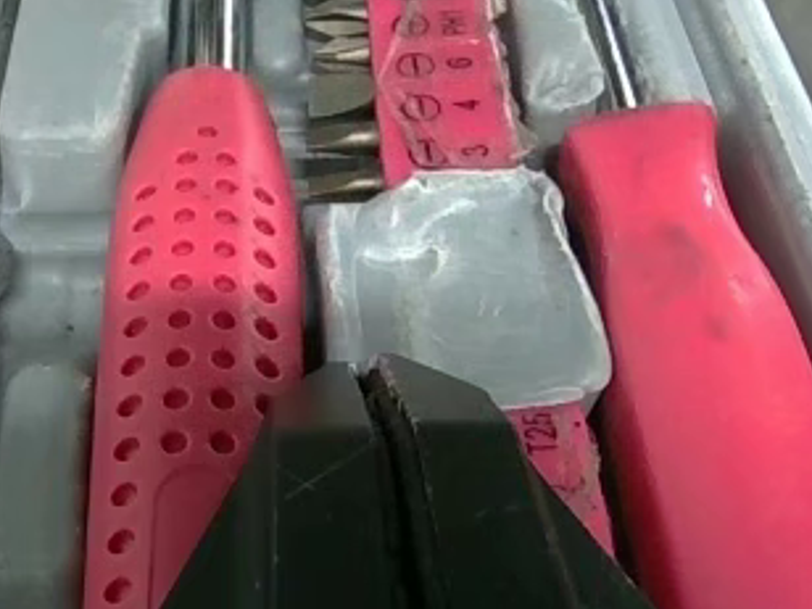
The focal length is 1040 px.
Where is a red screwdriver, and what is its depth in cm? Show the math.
Location: (747, 528)
Edge pixels: (602, 408), (797, 335)
Size in pixels = sqrt((797 - 602)**2 + (408 - 335)**2) = 208 px
Actual size ~ 2.0 cm
Distance = focal length * actual size / size in pixels = 1040 * 2.0 / 208 = 10.0 cm
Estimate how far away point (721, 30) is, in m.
0.135
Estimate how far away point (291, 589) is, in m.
0.064
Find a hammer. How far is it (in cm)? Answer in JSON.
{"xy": [201, 328], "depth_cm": 10.2}
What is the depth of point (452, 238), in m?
0.111
